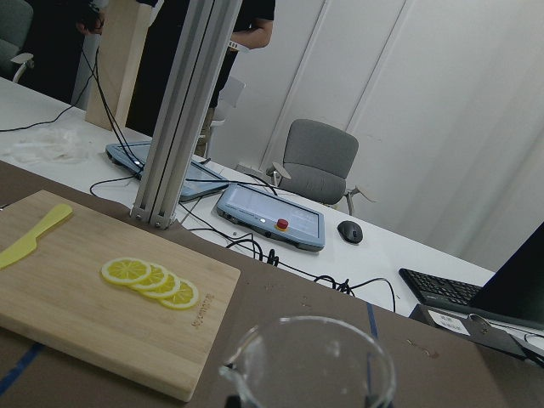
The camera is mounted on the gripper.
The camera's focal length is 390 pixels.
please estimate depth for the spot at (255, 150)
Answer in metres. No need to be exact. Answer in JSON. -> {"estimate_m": 2.59}
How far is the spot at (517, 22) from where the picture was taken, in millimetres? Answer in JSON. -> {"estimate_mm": 2195}
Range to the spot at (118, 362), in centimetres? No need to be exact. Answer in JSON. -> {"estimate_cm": 39}
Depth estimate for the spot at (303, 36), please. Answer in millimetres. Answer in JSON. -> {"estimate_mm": 2303}
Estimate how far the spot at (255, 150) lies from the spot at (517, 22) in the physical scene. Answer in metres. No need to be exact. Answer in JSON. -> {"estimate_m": 1.68}
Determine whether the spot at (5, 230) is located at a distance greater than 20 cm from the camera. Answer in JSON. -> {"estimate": true}
